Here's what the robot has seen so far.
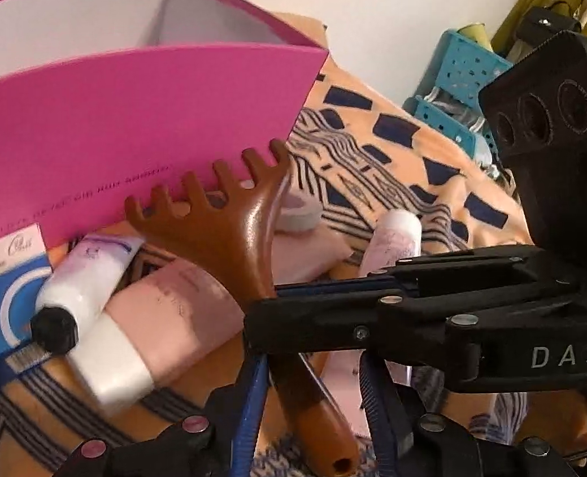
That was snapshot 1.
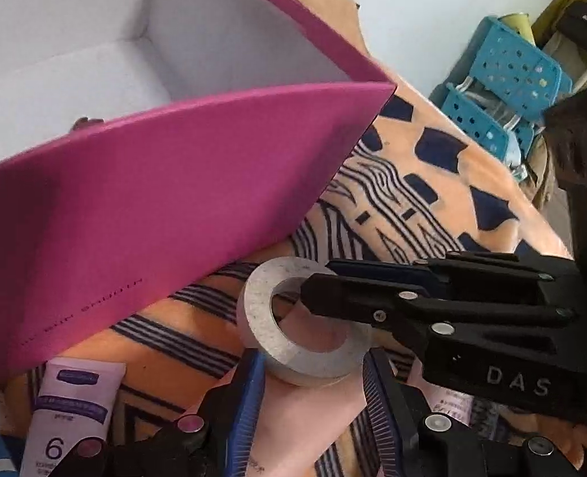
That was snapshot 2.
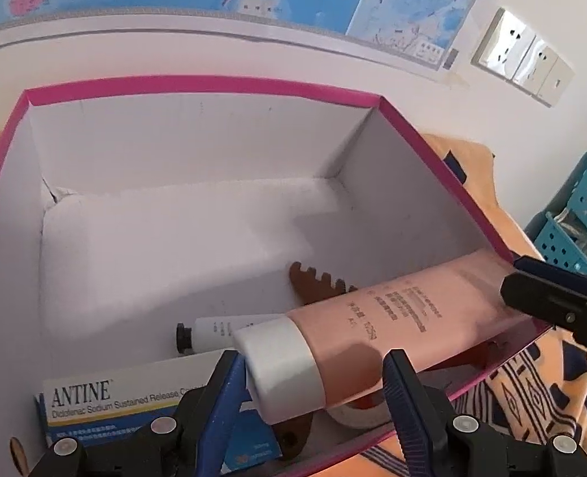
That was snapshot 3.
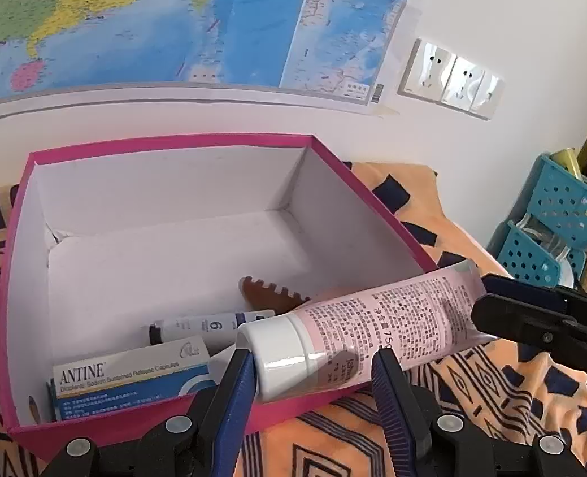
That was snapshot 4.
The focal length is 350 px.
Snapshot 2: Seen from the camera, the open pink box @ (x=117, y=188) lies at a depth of 72 millimeters.
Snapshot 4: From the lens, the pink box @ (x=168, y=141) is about 296 millimeters away.
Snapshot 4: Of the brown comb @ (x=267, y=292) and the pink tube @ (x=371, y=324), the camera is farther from the brown comb.
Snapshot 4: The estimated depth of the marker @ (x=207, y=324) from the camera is 251 millimeters.
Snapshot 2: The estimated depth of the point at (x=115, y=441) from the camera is 107 millimeters.
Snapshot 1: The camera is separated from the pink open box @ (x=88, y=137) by 132 millimeters.
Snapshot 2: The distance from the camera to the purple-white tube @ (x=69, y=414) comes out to 90 millimeters.
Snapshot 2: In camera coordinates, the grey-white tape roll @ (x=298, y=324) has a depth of 151 millimeters.
